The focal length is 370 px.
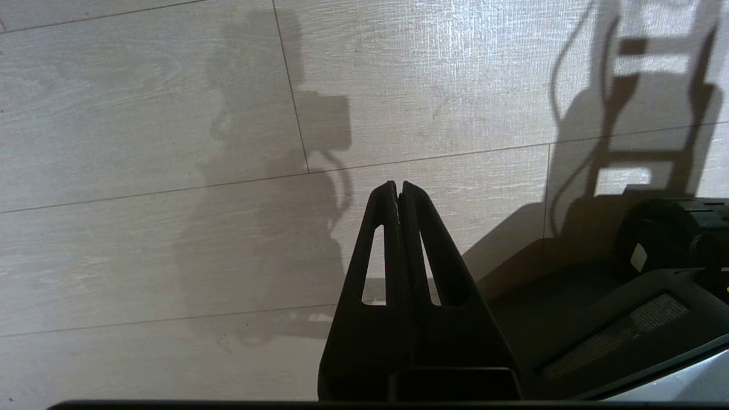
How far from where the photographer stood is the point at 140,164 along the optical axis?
44.6cm

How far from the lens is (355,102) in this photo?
16.19 inches

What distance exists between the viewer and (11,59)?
0.399 m

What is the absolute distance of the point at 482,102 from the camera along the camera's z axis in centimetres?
40.9

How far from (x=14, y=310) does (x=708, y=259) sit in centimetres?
85.6

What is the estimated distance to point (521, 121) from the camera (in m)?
0.417

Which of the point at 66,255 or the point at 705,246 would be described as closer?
the point at 705,246

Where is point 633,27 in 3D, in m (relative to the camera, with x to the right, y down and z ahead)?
(0.270, -0.184, 0.375)

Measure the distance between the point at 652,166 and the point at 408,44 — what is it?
0.322 metres

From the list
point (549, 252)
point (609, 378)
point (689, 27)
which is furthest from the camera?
point (549, 252)

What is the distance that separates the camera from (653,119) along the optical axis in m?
0.414

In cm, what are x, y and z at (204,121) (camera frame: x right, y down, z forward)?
(-18.8, -10.0, 42.2)

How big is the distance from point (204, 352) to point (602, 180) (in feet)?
2.002

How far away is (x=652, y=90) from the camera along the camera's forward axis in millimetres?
400

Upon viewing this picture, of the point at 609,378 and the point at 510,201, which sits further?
the point at 510,201

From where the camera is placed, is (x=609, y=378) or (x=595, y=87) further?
(x=595, y=87)

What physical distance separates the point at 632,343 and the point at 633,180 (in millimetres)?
252

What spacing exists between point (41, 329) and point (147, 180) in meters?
0.333

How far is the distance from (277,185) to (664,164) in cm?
46.1

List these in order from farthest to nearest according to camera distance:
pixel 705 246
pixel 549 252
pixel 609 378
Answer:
pixel 549 252
pixel 705 246
pixel 609 378

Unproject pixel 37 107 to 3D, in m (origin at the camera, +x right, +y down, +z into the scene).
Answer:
(-0.379, -0.115, 0.420)

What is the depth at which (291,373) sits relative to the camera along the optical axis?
587 millimetres

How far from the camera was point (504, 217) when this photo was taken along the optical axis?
18.37 inches
